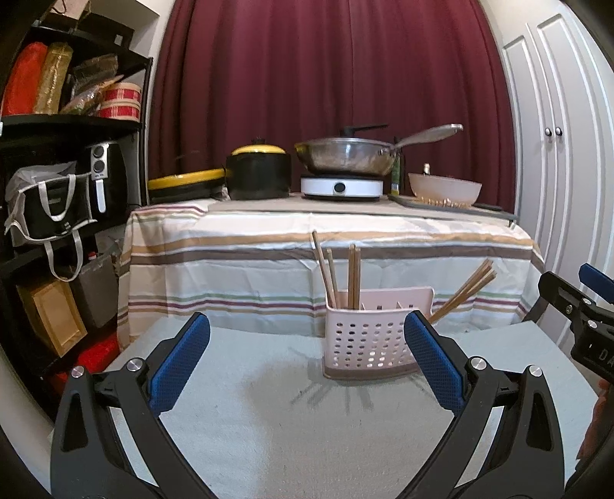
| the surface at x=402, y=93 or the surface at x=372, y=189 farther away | The surface at x=402, y=93 |
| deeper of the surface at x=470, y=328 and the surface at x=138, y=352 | The surface at x=470, y=328 |
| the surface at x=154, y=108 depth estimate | 0.824 metres |
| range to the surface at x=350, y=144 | 0.543 metres |
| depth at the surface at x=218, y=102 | 0.907 metres |
